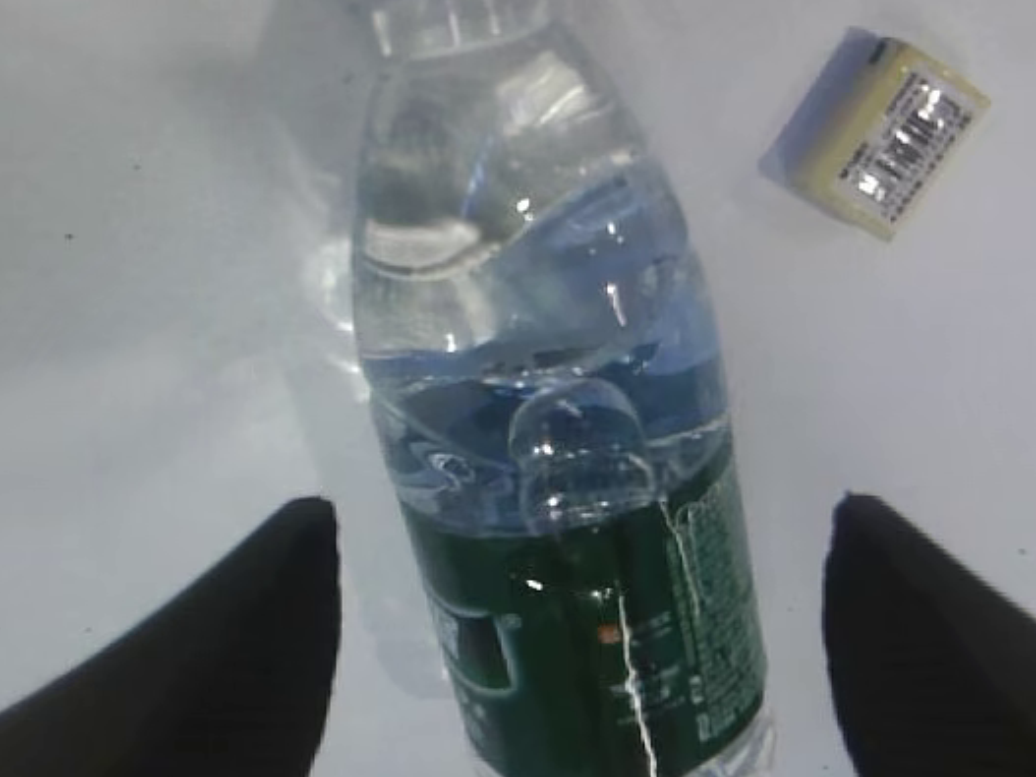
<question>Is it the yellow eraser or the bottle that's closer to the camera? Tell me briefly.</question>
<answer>The bottle sits closer.</answer>
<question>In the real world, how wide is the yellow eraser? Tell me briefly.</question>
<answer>It's about 28mm across.</answer>
